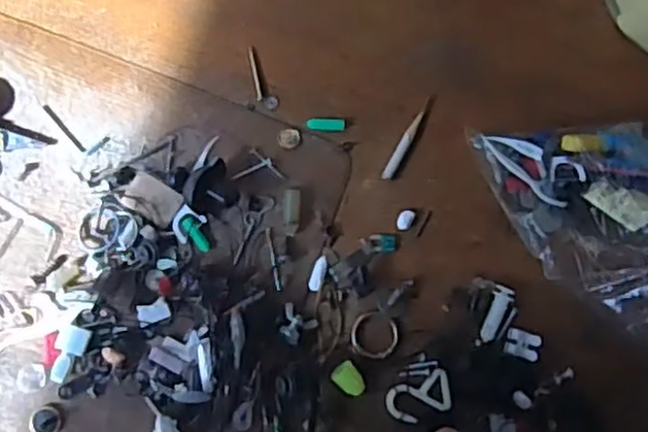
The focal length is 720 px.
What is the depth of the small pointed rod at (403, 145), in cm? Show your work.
Opposite edges: (432, 98), (385, 181)
True size: about 6.6 cm
Size in pixels = sqrt((432 - 385)^2 + (181 - 98)^2) = 95 px
Distance from the camera = focal length * true size / size in pixels = 720 * 6.6 / 95 = 50.0 cm
